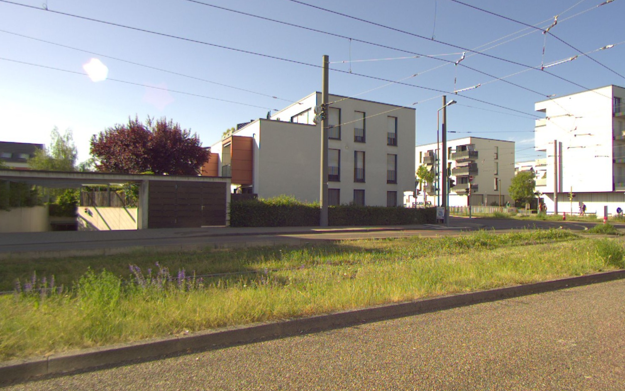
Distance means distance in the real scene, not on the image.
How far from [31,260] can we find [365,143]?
24.7m

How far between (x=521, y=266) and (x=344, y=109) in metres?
23.9

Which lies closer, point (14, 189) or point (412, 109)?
point (14, 189)

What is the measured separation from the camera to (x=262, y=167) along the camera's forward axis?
27.1 metres

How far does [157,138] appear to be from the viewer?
27.5 metres

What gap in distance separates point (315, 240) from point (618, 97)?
187 ft

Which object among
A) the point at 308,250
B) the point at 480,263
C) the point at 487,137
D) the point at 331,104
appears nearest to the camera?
the point at 480,263

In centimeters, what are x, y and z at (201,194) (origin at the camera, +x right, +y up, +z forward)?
(-581, 8, 2170)

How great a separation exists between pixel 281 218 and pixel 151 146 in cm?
1028

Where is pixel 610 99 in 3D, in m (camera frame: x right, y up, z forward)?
(38.72, 11.95, 51.23)

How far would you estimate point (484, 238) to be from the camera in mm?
13804

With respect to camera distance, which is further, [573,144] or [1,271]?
[573,144]

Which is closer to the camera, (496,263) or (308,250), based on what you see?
(496,263)

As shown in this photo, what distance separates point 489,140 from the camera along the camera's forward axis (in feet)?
250

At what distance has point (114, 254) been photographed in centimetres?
1029

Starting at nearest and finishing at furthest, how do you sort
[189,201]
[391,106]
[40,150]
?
[189,201]
[391,106]
[40,150]

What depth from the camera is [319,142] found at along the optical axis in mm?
24600

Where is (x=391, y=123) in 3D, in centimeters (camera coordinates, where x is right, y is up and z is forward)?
(641, 561, 3274)

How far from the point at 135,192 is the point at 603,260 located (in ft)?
73.5

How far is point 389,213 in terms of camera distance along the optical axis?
89.9ft

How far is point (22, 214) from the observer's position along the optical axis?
27039 millimetres

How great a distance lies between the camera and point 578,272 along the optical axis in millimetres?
7161

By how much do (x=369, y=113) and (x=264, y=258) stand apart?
919 inches
